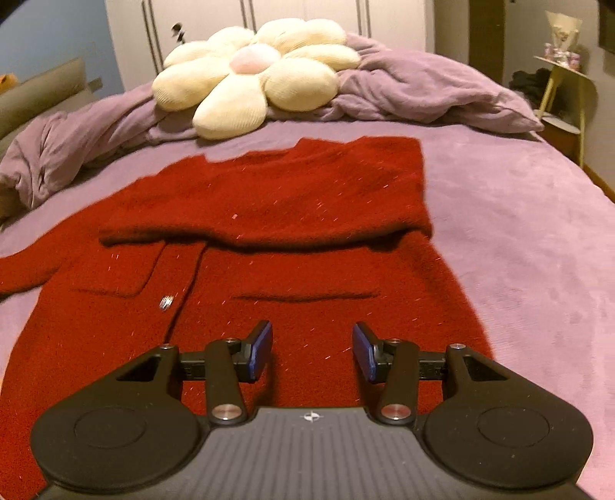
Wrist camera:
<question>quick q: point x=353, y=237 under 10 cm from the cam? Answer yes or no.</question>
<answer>no</answer>
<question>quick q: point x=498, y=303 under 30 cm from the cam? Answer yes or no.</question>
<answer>yes</answer>
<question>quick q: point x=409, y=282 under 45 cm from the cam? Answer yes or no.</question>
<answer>yes</answer>
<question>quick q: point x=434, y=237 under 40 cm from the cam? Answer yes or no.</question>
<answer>yes</answer>
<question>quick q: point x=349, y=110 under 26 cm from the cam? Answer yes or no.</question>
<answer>no</answer>
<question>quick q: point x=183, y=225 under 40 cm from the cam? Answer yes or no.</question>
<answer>yes</answer>
